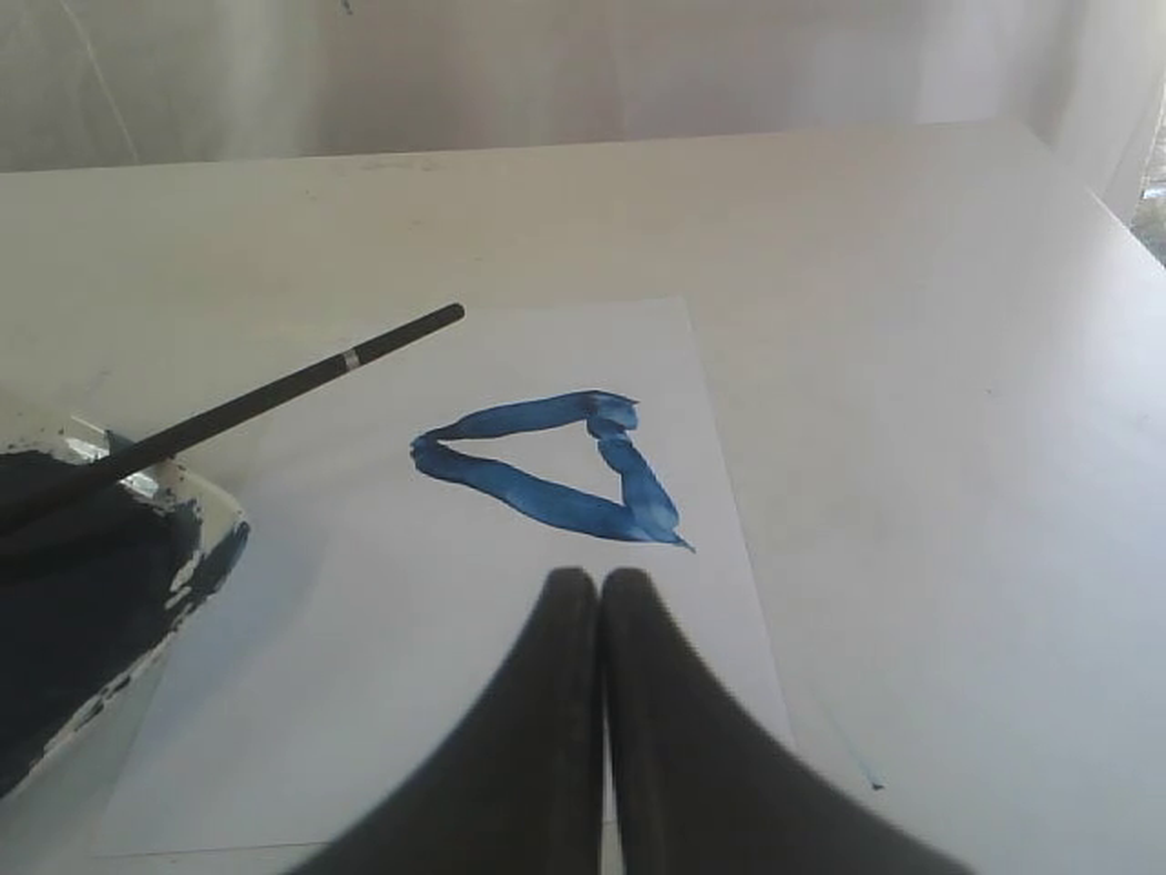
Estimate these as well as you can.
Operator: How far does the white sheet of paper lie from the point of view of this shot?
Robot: 0.337 meters.
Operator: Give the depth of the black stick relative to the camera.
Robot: 0.367 meters.
